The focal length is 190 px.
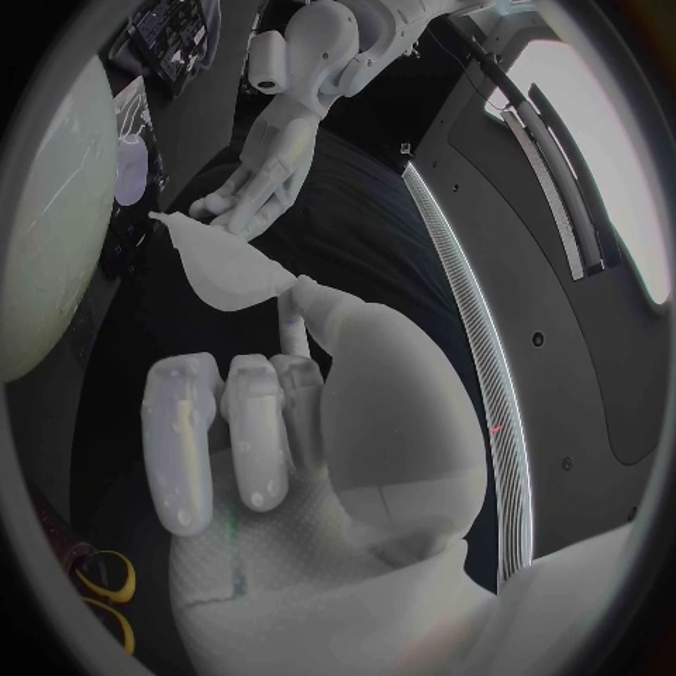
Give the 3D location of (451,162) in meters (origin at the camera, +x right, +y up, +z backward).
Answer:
(1.229, 1.464, -1.421)

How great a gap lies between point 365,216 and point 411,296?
0.559m

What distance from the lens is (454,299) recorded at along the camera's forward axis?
135.3 cm

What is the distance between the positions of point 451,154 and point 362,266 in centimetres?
171.9

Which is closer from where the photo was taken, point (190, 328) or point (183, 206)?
point (190, 328)

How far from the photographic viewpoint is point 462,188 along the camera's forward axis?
1315mm

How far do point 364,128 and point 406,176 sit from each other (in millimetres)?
772

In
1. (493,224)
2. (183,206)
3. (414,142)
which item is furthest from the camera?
(414,142)

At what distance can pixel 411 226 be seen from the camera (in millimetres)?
1542

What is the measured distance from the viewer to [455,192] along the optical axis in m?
1.399

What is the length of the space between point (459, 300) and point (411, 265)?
48.9cm

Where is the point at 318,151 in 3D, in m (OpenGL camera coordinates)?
(-0.127, 1.353, -1.396)

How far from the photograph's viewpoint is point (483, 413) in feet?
3.183

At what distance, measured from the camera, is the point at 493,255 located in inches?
41.48

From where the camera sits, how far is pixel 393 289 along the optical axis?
3.332ft

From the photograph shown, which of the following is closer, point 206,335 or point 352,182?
point 206,335

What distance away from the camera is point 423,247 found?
1459mm

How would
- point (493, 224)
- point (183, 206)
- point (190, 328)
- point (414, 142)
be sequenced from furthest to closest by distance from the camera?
point (414, 142)
point (493, 224)
point (183, 206)
point (190, 328)

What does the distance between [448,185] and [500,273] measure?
3.304ft

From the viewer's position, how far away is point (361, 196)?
132.5 cm

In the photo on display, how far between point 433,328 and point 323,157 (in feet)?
4.742

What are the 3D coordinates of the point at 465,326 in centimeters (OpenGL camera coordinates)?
(100.1, 7.5, -122.9)
